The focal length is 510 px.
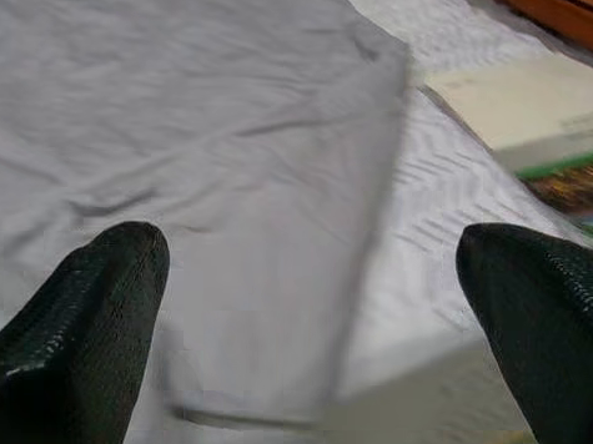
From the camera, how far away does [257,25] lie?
0.677 meters

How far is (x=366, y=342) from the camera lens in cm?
35.7

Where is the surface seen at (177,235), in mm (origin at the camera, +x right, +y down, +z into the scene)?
(-89, 10, 376)

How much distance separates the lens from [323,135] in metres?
0.462

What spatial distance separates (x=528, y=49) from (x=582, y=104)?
13.1 cm

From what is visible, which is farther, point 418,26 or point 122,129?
point 418,26

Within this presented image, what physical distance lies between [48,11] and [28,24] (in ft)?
0.147

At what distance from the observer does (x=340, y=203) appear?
0.397 m

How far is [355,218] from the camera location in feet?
1.276

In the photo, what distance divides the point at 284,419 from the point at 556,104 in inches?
17.61

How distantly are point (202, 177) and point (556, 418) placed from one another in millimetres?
367

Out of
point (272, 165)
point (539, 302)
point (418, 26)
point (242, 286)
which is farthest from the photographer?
point (418, 26)

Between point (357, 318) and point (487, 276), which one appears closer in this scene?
point (487, 276)

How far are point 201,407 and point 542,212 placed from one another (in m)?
0.326

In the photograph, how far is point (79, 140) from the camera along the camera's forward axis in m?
0.498

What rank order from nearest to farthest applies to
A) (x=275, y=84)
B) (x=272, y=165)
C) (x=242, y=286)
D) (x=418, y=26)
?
(x=242, y=286), (x=272, y=165), (x=275, y=84), (x=418, y=26)

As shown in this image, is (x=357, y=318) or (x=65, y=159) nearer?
(x=357, y=318)

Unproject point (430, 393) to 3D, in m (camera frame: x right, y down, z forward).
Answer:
(0.101, 0.130, 0.391)

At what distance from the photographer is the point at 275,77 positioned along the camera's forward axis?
0.574m

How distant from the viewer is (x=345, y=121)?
481mm

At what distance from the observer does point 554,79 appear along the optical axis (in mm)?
581

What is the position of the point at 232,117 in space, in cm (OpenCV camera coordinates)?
(-6.6, -10.8, 51.7)
